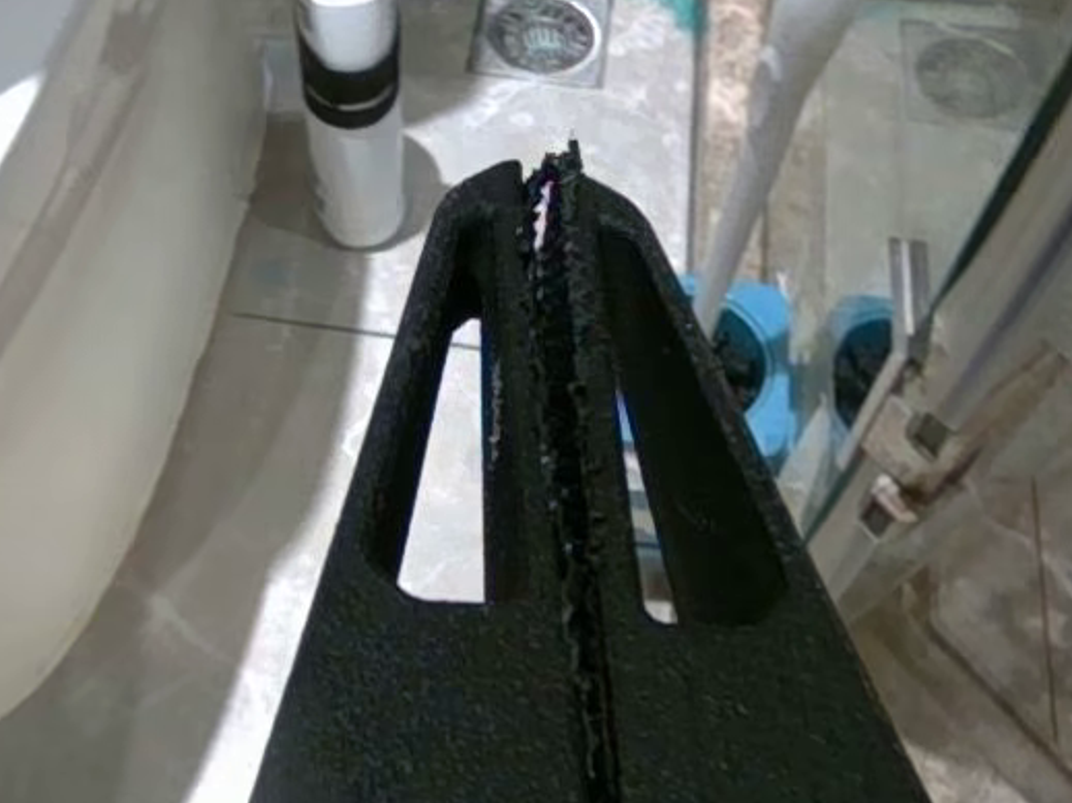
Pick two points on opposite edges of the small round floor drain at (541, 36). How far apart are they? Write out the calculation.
Real span ≈ 8.0 cm
Endpoints: (488, 36), (597, 36)
Span in the image = 597 - 488 = 109 px
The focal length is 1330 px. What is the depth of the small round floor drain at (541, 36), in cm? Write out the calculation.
Depth = focal length * real span / span in the image = 1330 * 8.0 / 109 = 97.6 cm
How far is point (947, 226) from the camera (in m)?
0.425
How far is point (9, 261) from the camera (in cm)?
44.2
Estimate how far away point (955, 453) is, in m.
0.435
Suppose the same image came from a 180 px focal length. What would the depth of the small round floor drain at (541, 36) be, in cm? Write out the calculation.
Depth = focal length * real span / span in the image = 180 * 8.0 / 109 = 13.2 cm
